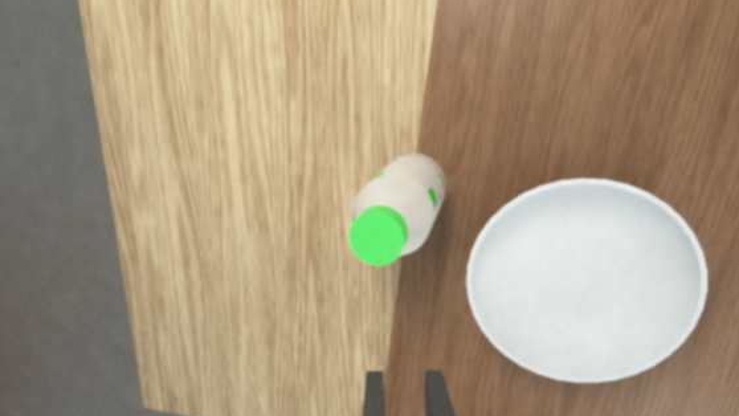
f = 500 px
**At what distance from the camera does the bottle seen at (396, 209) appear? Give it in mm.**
272 mm

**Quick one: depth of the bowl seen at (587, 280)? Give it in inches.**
14.1 in

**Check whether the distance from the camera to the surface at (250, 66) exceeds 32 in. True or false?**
false

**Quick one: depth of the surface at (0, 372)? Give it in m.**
1.541 m

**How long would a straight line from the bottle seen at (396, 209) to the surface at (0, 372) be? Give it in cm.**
180.8 cm

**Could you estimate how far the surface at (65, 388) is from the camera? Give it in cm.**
148.5 cm

